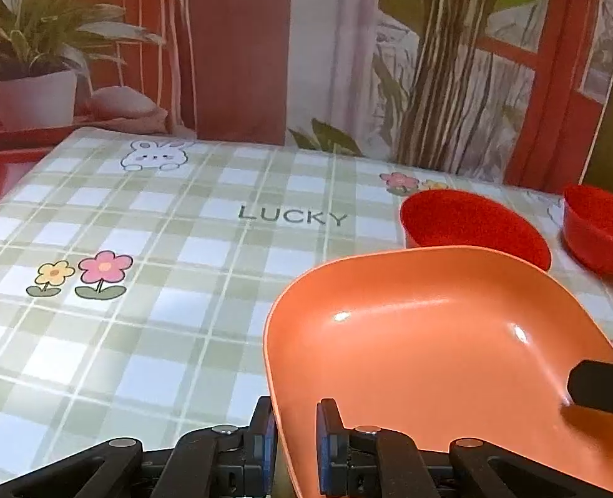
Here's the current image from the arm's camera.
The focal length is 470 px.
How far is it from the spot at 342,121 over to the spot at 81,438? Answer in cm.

45.4 centimeters

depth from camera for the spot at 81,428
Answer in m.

0.219 meters

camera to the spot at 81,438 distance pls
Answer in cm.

21.4 centimeters

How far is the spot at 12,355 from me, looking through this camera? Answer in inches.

9.9 inches

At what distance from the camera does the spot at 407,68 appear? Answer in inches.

19.4 inches

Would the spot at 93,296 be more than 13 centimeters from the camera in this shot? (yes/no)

yes

